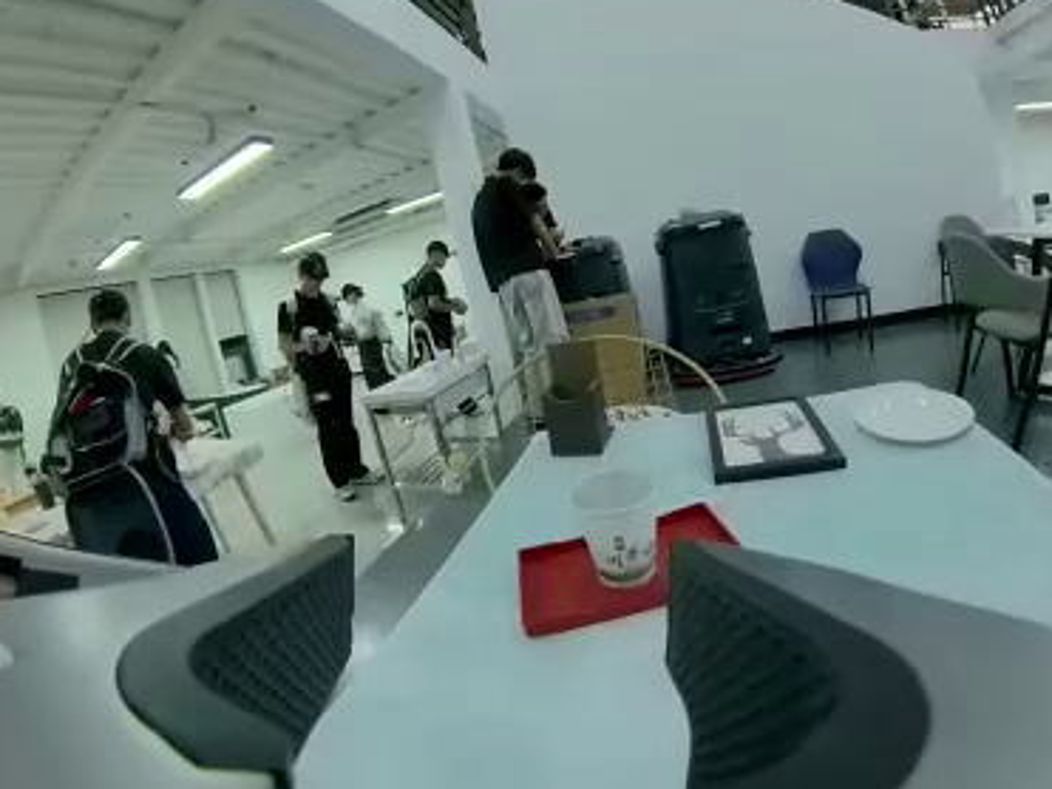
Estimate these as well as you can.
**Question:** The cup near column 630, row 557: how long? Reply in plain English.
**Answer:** Along its longest axis, the cup near column 630, row 557 measures 10.1 centimeters.

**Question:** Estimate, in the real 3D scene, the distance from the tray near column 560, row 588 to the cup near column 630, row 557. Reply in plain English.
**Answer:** The distance from the tray near column 560, row 588 to the cup near column 630, row 557 is 7.7 centimeters.

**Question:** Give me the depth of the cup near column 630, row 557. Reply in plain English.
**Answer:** The estimated depth of the cup near column 630, row 557 from the camera is 32.0 centimeters.

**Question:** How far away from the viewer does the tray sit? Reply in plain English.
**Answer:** The tray has a depth from the camera of 35.2 centimeters.

